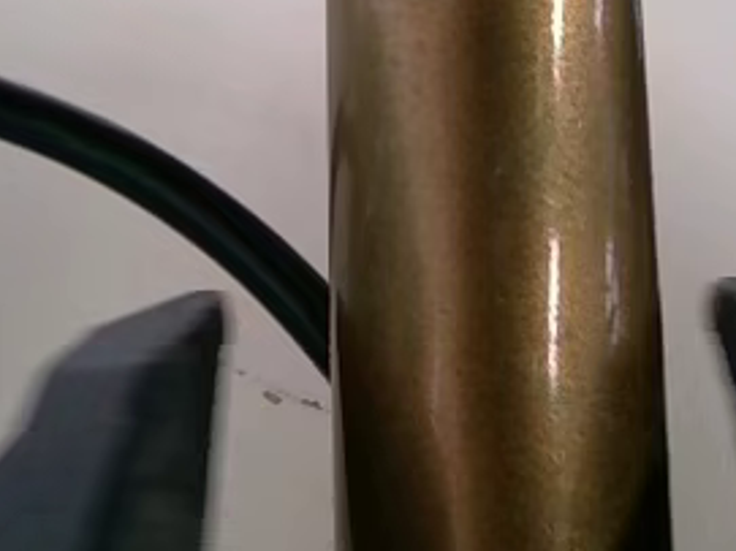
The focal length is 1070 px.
Query: Tell me the distance between the spot at [590, 128] and the spot at [340, 343].
a: 16mm
b: 27mm
Result: b
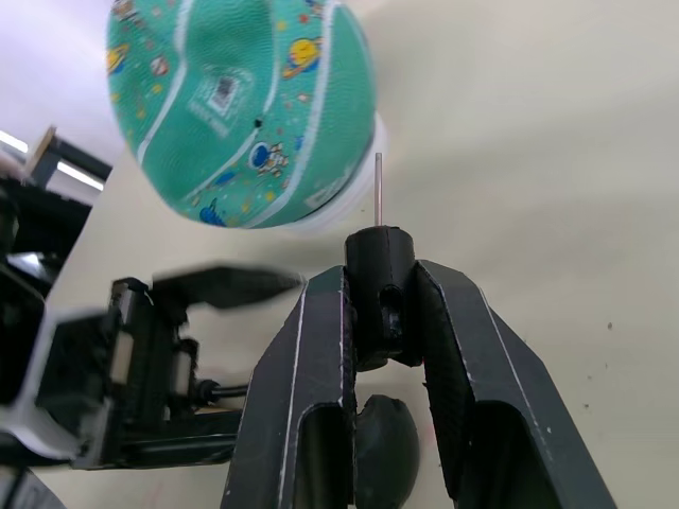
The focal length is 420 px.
Query: Tell me the distance between the ball @ [239, 112] and the spot at [439, 432].
a: 424mm
b: 144mm
c: 296mm
d: 207mm
Result: d
